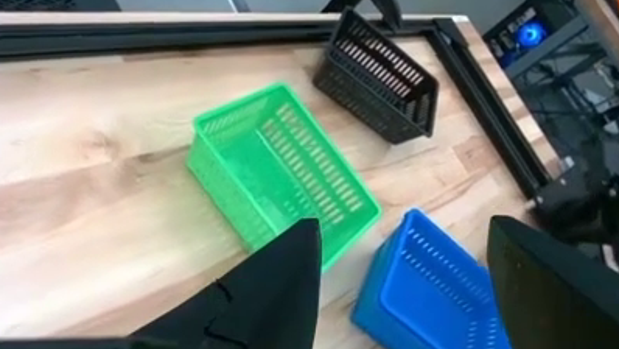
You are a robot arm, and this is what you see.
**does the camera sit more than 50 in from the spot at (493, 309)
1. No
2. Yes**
1.

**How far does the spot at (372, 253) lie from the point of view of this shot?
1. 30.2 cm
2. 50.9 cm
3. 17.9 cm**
2.

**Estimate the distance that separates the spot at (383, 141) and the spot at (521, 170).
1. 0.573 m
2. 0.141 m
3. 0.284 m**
3.

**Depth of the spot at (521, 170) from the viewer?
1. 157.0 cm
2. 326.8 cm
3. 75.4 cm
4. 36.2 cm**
3.

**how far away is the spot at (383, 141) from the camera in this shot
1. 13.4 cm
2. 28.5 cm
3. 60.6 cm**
3.

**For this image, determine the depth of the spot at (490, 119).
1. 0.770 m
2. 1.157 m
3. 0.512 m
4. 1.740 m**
1.

